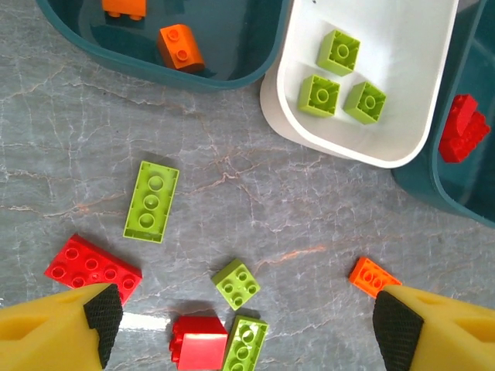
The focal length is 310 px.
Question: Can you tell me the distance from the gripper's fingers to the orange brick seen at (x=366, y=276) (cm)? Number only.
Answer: 28.8

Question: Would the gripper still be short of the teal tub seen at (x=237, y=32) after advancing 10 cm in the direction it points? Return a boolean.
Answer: true

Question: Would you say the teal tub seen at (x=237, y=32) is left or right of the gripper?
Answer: left

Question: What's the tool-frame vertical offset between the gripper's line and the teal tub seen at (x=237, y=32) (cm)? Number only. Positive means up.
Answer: 7.8

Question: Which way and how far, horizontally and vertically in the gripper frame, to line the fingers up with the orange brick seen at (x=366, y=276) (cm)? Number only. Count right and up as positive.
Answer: (13.4, -16.6)

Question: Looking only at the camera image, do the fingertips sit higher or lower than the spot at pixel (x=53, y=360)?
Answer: higher

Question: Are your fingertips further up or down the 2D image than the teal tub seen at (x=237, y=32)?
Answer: down

